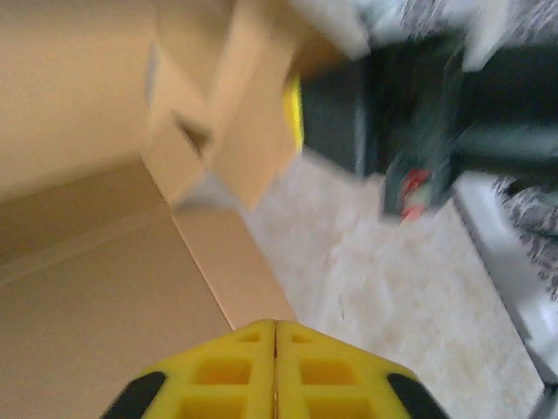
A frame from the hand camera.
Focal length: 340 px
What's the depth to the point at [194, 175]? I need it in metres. 0.246 metres
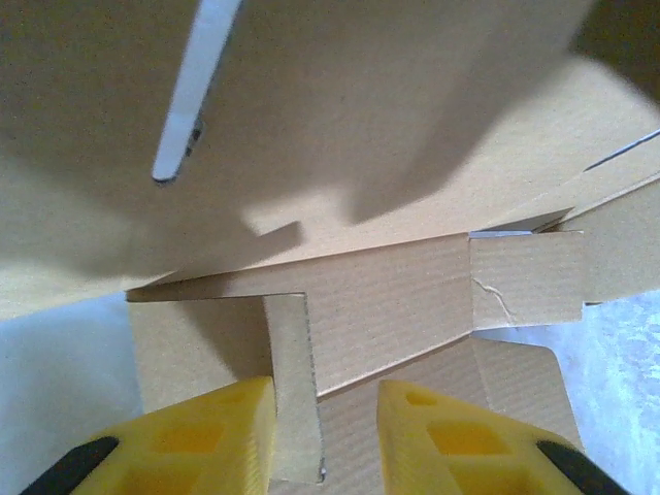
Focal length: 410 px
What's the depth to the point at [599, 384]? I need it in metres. 0.295 metres
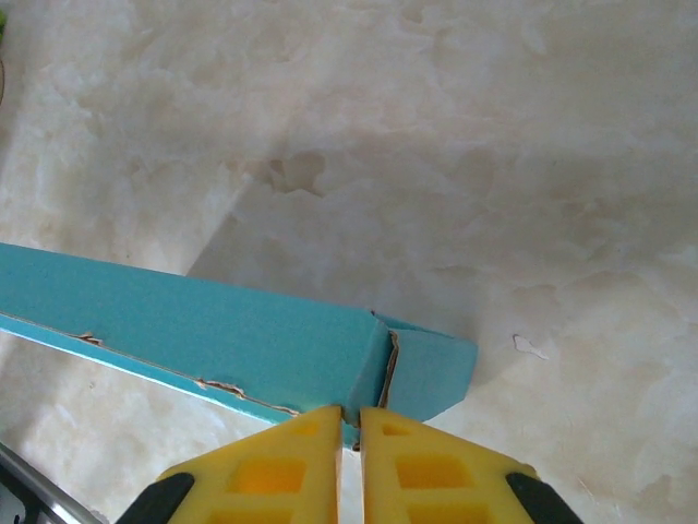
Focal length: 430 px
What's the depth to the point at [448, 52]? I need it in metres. 0.228 metres
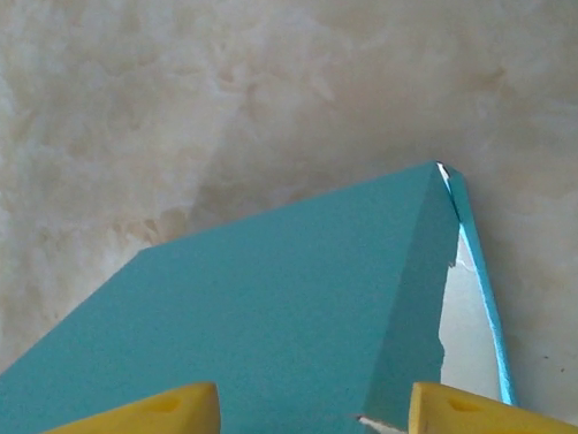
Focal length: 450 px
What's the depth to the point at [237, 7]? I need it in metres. 0.277 metres
